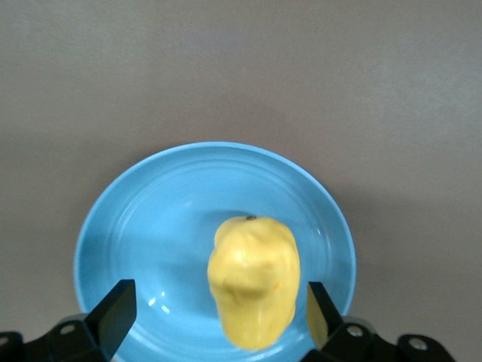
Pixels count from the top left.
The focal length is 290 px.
Tool tip moves 0.1 m along its heading. Still short of the blue plate at column 144, row 227 afterwards? True or false?
false
Tell me which way, left or right, the TCP should go for the blue plate at column 144, row 227.
left
